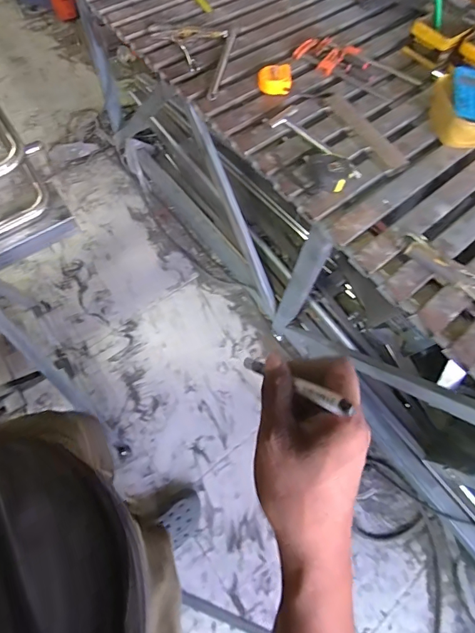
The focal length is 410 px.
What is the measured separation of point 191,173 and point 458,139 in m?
1.133

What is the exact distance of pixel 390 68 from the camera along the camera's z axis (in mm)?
993

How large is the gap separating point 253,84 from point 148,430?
45.68 inches

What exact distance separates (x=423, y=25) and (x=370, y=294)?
85.3cm

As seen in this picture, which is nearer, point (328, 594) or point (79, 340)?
point (328, 594)

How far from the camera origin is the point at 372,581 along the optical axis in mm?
1414

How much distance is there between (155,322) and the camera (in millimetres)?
1628

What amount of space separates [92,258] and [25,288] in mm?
286

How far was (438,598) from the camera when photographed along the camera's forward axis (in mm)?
1409

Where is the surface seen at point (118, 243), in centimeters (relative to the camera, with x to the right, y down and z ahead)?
(-52.3, -33.4, 172.6)

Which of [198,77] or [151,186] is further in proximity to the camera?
[151,186]

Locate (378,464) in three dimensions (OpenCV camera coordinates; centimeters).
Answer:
(46.9, 46.7, 152.6)

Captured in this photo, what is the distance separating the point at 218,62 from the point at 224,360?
3.446 ft

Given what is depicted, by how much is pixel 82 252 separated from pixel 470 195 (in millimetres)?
1452

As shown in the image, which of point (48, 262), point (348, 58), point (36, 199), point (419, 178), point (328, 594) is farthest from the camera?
point (48, 262)

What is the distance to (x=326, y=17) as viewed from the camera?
105.7cm

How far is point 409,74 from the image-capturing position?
968 millimetres

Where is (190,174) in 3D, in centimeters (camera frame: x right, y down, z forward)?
(-21.6, -64.7, 172.9)

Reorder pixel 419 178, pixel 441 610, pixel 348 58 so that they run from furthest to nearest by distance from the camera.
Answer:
pixel 441 610
pixel 348 58
pixel 419 178

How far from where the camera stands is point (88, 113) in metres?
1.972

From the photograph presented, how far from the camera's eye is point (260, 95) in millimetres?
934

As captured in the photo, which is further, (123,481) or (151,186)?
(151,186)

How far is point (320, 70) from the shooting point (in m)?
0.958
